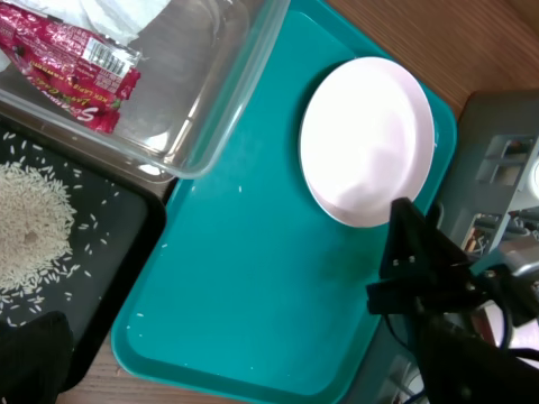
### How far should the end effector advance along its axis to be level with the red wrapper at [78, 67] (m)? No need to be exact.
About 0.22 m along the axis.

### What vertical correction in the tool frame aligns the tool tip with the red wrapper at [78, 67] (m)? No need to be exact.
You'd move 0.04 m up.

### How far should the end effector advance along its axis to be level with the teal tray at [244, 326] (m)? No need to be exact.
About 0.23 m along the axis.

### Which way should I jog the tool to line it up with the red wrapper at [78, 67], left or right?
Going by the photo, left.

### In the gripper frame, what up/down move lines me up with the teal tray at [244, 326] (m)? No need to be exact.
The gripper should go 0.22 m down.

